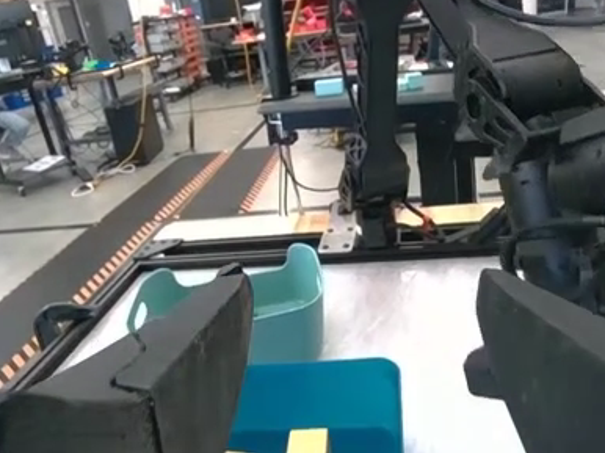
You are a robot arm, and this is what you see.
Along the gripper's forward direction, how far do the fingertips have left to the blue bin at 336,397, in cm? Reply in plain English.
Only counting the approach direction, the blue bin at 336,397 is forward of the fingertip plane by 26.4 cm.
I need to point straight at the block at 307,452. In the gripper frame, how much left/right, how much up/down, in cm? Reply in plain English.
The alignment correction needed for the block at 307,452 in the gripper's frame is 2.1 cm left and 26.3 cm down.
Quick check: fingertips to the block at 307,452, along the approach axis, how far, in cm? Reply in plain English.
Along the tool axis, the block at 307,452 sits beyond the tool tip by 20.7 cm.
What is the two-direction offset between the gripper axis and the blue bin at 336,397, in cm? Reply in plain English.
To center the blue bin at 336,397 on the tool axis, the gripper moves 0.2 cm right and 26.0 cm down.
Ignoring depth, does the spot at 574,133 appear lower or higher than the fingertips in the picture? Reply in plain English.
The spot at 574,133 is higher in the picture.
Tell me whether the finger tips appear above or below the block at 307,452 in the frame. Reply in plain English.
The finger tips appear above the block at 307,452 in the frame.
